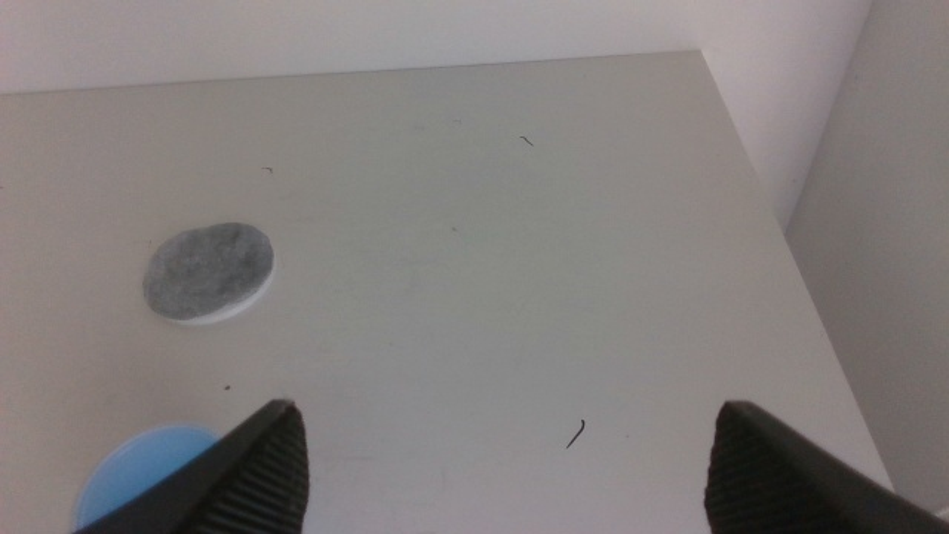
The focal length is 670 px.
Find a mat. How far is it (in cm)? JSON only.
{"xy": [209, 270], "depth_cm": 46.3}
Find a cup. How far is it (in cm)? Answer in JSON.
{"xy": [143, 472], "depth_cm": 29.7}
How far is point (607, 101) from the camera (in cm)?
56.4
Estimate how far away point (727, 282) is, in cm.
42.4
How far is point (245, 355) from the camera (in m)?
0.42
